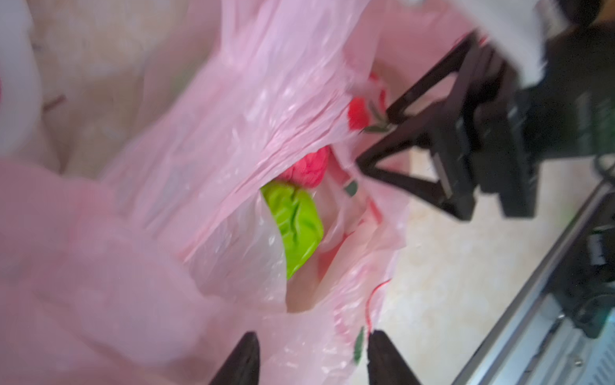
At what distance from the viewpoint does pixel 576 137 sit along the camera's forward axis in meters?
0.117

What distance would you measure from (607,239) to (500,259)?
0.140 m

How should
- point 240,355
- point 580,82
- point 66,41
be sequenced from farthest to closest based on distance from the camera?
point 66,41 > point 580,82 > point 240,355

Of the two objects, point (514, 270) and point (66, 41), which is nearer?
point (66, 41)

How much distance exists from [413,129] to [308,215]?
0.084 metres

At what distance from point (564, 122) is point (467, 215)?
57 mm

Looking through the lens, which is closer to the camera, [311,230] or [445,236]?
[311,230]

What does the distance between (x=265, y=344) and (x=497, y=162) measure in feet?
0.476

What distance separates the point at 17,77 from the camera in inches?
4.62

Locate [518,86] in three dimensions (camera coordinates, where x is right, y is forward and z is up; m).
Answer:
(0.092, 0.115, 0.043)

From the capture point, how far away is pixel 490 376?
250 millimetres

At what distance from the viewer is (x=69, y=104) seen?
0.704ft

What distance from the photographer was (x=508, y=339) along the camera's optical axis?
266mm

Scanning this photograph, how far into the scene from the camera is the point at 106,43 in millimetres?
235

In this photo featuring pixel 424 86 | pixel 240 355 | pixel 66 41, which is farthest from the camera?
pixel 66 41

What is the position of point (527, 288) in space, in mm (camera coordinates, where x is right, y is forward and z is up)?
(244, 289, -100)

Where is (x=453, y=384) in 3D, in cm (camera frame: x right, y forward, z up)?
(13.4, 23.9, -16.5)

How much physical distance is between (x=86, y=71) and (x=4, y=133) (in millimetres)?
147

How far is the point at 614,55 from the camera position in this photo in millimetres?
104

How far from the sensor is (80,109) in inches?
8.50

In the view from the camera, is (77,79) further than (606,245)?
No

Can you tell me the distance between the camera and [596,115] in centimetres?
10.9

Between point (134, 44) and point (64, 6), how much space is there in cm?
6.2
